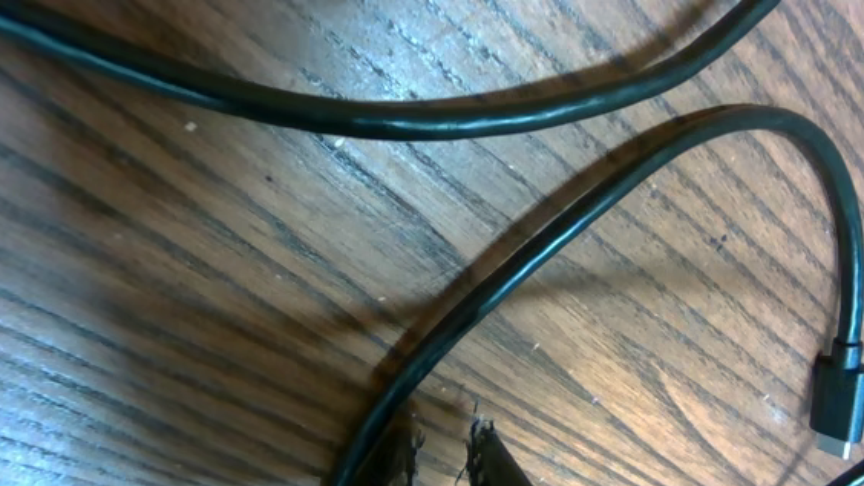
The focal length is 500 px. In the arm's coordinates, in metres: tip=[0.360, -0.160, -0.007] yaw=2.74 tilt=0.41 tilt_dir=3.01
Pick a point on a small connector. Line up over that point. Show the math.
Small connector: pixel (840, 376)
Going straight down, the gripper lands at: (433, 441)
Error right in the picture: about 0.121 m
Error up in the picture: about -0.007 m (measured in the arm's xy plane; from this camera angle, the point appears above the landing spot)
Picture right, in the arm's axes = (cos(yaw), sin(yaw)) = (cos(2.74), sin(2.74)) = (-0.920, 0.391)
Picture up, in the arm's axes = (-sin(yaw), cos(yaw)) = (-0.391, -0.920)
Move = error right * picture right + error up * picture up = 0.121 * (-0.920, 0.391) + (-0.007) * (-0.391, -0.920) = (-0.109, 0.054) m
Goal = tip + move = (0.360, -0.160) + (-0.109, 0.054) = (0.251, -0.106) m
Length of the move = sqrt((-0.109)^2 + 0.054^2) = 0.122 m
Lined up before moving (within 0.02 m)? 0.122 >= 0.02, so no
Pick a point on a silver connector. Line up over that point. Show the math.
Silver connector: pixel (837, 446)
Going straight down, the gripper lands at: (433, 441)
Error right in the picture: about 0.131 m
Error up in the picture: about -0.035 m
Picture right, in the arm's axes = (cos(yaw), sin(yaw)) = (cos(2.74), sin(2.74)) = (-0.920, 0.391)
Picture up, in the arm's axes = (-sin(yaw), cos(yaw)) = (-0.391, -0.920)
Move = error right * picture right + error up * picture up = 0.131 * (-0.920, 0.391) + (-0.035) * (-0.391, -0.920) = (-0.107, 0.083) m
Goal = tip + move = (0.360, -0.160) + (-0.107, 0.083) = (0.253, -0.077) m
Length of the move = sqrt((-0.107)^2 + 0.083^2) = 0.135 m
Lined up before moving (within 0.02 m)? 0.135 >= 0.02, so no
